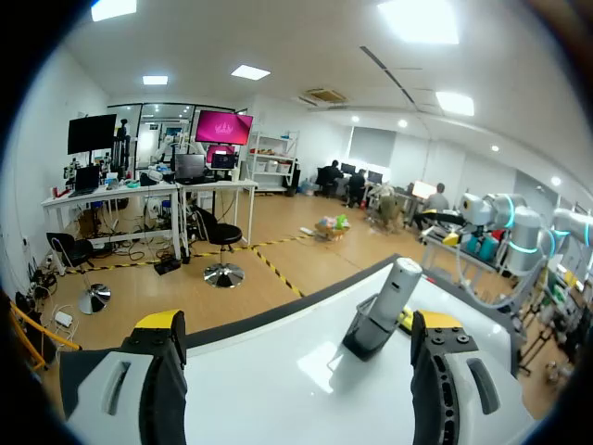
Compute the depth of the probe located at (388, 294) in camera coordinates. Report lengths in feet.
approximately 0.9 feet
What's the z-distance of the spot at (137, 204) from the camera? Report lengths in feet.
approximately 9.0 feet
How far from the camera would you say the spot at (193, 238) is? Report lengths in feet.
approximately 7.0 feet
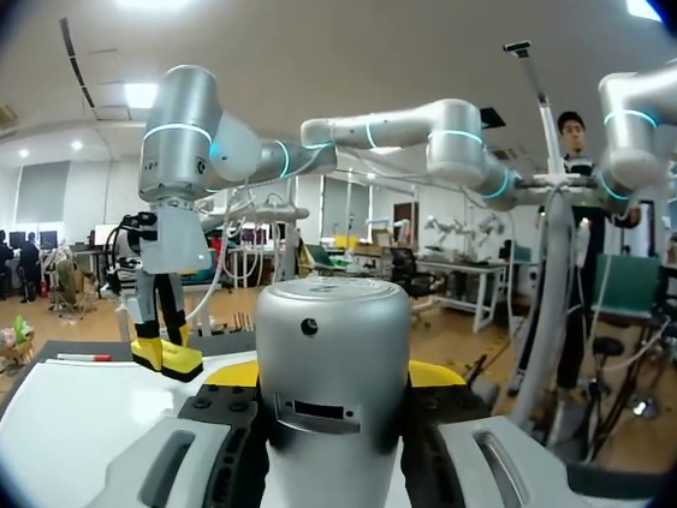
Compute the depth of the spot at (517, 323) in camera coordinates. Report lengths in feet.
approximately 7.4 feet
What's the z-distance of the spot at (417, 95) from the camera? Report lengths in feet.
approximately 7.7 feet
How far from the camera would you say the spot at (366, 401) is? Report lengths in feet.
approximately 0.2 feet
